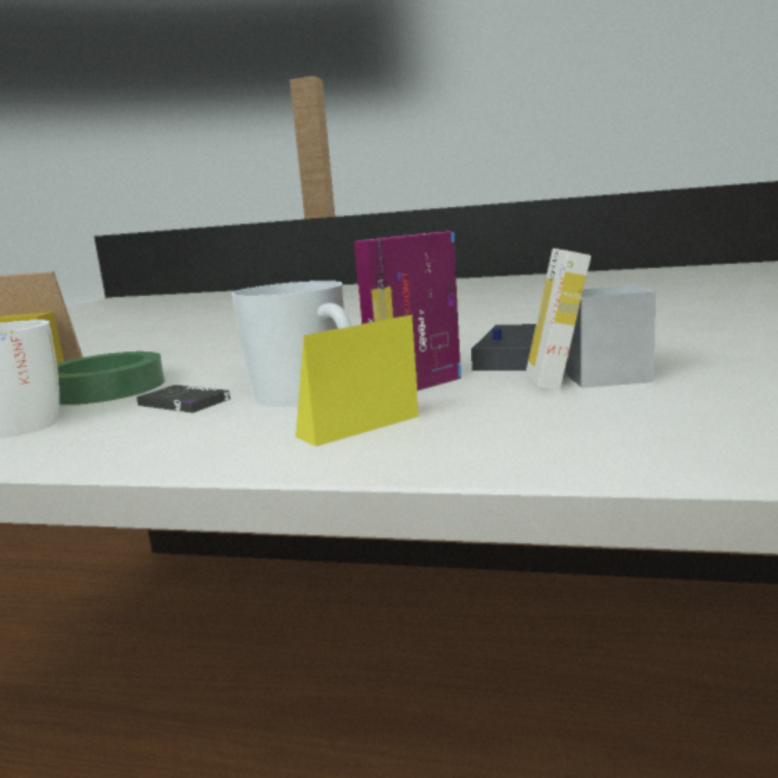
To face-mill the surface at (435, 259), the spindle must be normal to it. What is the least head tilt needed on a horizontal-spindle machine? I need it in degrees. about 0°
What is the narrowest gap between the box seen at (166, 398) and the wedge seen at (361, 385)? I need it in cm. about 12 centimeters
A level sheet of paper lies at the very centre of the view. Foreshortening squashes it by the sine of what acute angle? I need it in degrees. about 15°
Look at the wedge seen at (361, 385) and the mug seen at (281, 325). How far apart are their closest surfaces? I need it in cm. about 4 centimeters
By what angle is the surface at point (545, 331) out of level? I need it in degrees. about 78°
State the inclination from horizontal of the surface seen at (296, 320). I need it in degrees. about 87°
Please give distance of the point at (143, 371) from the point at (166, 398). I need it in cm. about 7 centimeters
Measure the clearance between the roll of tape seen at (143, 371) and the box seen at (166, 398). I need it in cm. about 3 centimeters
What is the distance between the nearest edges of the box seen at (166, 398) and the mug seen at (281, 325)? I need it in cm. about 2 centimeters
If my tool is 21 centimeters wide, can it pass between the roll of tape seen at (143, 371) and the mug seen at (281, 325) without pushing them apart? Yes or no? no
